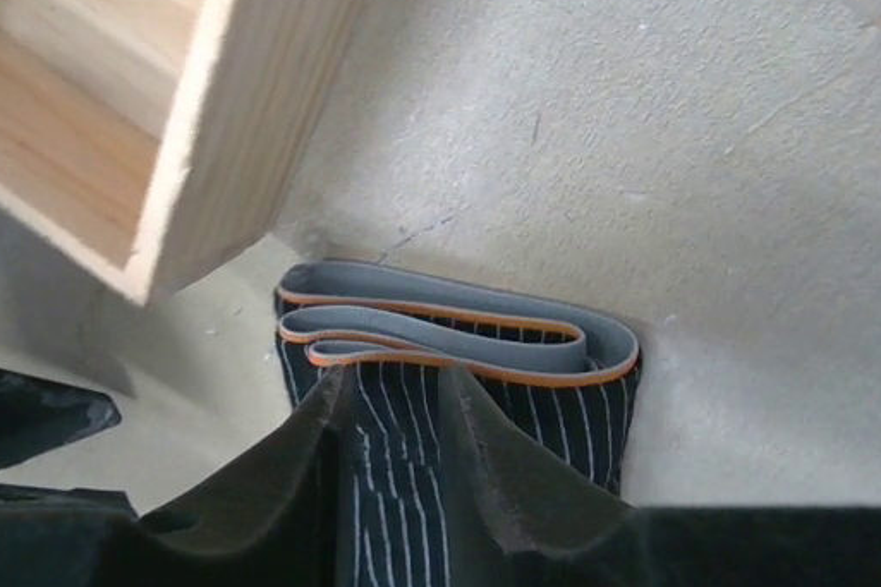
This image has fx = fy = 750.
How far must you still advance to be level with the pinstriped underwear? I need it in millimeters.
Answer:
19 millimetres
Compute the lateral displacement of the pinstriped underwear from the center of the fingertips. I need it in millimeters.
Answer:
left: 1 millimetre
